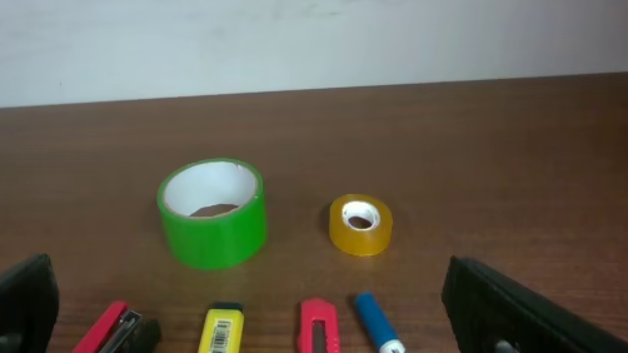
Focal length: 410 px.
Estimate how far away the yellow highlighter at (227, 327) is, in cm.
27.3
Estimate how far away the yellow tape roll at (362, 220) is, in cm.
32.5
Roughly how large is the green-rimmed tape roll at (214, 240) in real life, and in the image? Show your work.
Actual size ≈ 9.7 cm
Edges: (207, 161), (217, 268)
Size in the image = √((217 − 207)² + (268 − 161)²) = 107 px
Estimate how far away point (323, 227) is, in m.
0.360
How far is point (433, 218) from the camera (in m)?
0.358
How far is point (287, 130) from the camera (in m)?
0.522
